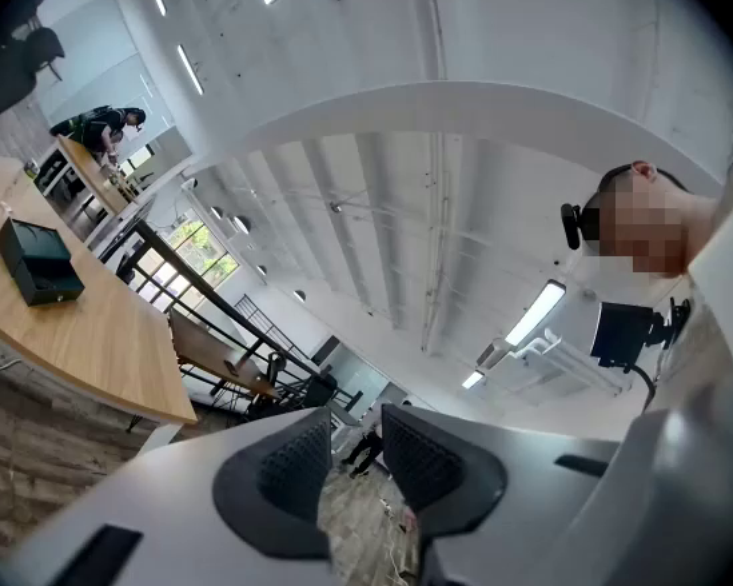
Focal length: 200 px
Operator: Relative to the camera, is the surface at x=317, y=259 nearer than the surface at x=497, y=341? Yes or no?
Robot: No.
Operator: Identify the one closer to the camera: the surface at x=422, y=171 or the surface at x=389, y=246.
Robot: The surface at x=422, y=171.
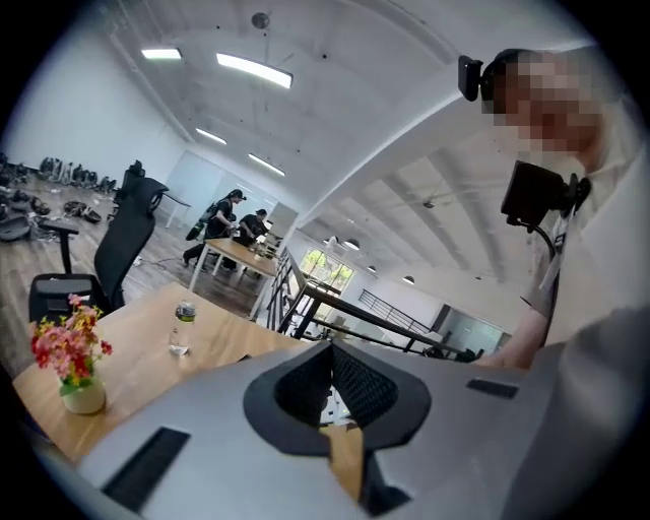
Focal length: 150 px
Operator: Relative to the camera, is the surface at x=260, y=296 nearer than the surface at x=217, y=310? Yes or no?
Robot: No.
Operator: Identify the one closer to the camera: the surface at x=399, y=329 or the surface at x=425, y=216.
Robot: The surface at x=399, y=329.
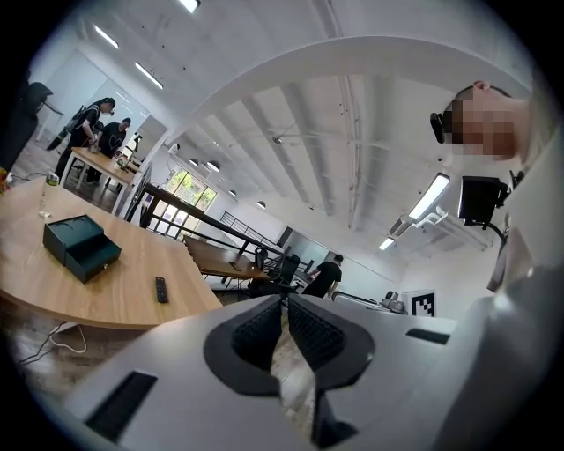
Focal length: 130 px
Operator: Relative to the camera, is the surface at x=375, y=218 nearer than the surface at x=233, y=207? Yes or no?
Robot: Yes.
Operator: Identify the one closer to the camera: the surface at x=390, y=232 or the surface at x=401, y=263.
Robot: The surface at x=390, y=232.
